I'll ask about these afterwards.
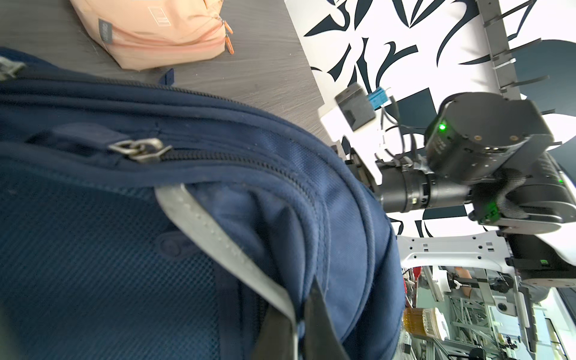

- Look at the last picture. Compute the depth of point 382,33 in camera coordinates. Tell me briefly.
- I'd say 61.1 centimeters.
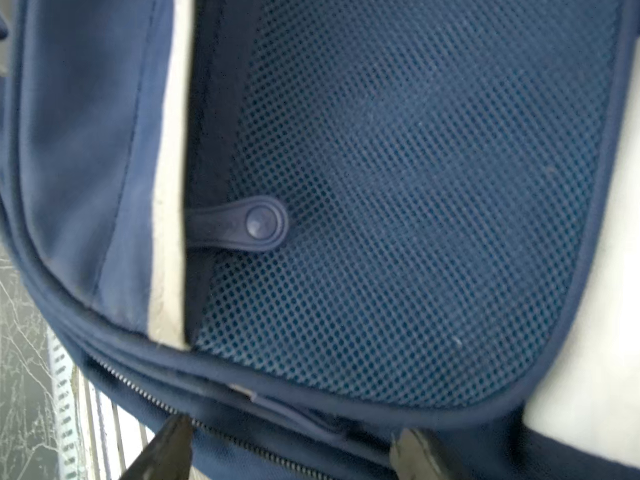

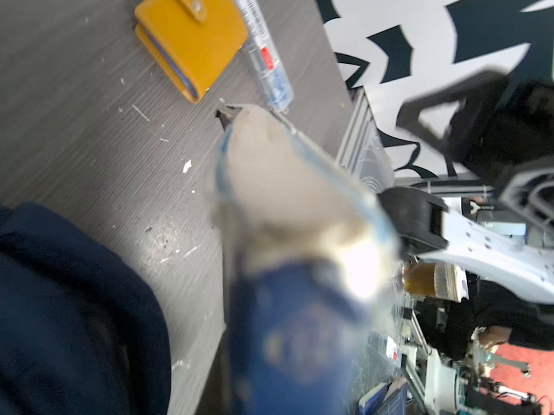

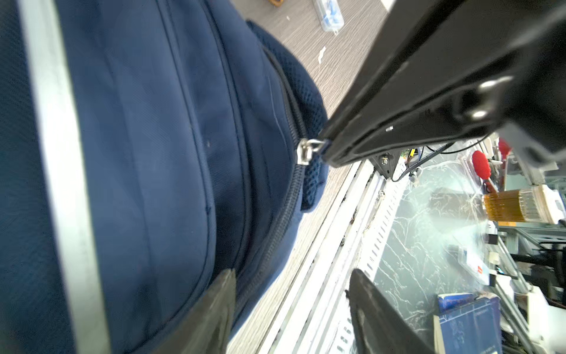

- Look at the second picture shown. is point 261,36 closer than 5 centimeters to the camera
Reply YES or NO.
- NO
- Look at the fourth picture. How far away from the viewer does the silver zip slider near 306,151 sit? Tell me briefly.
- Somewhere near 10.3 centimeters.
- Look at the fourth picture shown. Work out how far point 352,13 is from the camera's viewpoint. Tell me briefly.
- 39.6 centimeters.
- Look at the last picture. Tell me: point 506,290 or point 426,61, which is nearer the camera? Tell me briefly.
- The nearer one is point 426,61.
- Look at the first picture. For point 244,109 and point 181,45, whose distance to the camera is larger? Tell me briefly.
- Looks like point 181,45.
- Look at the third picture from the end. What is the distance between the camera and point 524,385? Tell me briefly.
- Around 9.7 centimeters.
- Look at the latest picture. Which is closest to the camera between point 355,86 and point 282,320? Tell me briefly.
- The closer one is point 355,86.
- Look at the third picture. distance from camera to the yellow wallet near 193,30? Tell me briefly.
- It's about 22.1 centimeters away.
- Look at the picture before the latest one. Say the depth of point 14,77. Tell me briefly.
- It's 14.1 centimeters away.
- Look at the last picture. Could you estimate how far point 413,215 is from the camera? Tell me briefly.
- The depth is 39.7 centimeters.
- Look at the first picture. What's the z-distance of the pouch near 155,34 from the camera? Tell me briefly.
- Maybe 30.1 centimeters.
